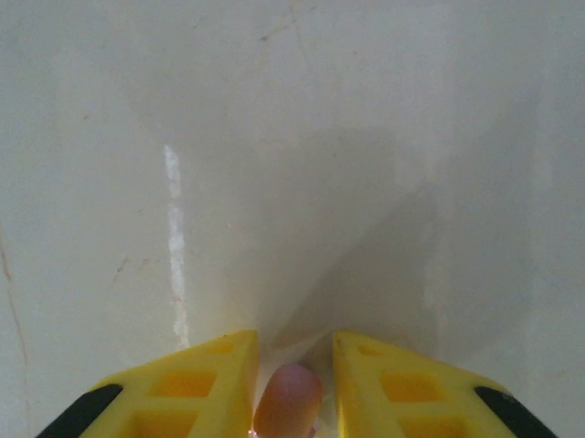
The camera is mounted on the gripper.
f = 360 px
1. How far away does point column 453, row 377 sit from the point where this was shot (centimeters)? A rough figure will do. Say it as you would aloud.
seven centimetres
2. Does point column 219, row 276 sit beyond the 20 centimetres mark from the camera? (Y/N)
N
3. distance from camera to point column 217, row 293 (centimeters)? A rough figure will do. Say it as you would aloud.
nine centimetres
4. Work out how far point column 190, row 70 is from the camera's viewpoint. (Unit: centimeters) A rough figure will do. Say it as you would aloud.
nine centimetres
5. Camera-to-point column 371, row 351 range (centimeters)? A rough figure will do. Say it as you would aloud.
eight centimetres
6. In this photo, does point column 306, row 245 lie less than 3.5 centimetres from the point the shot was taken from? (Y/N)
N
